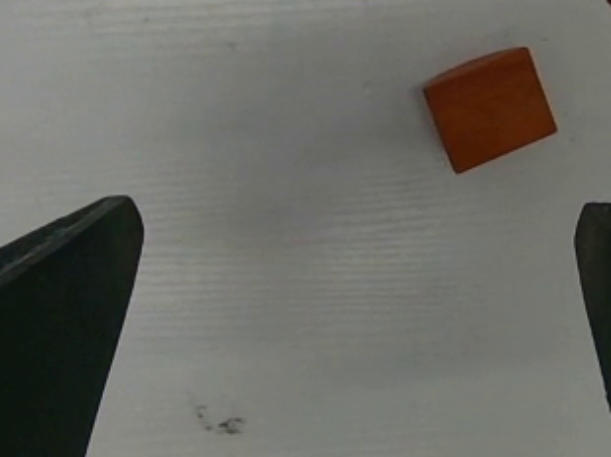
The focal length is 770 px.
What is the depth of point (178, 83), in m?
0.245
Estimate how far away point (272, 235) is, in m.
0.256
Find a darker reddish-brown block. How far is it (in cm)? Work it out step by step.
Location: (487, 105)
Edges: (438, 127), (541, 88)
Size in the image = √((541 − 438)² + (127 − 88)²) = 110 px
Actual size ≈ 3.5 cm
Depth = focal length × actual size / size in the image = 770 × 3.5 / 110 = 24.5 cm
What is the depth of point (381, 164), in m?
0.256
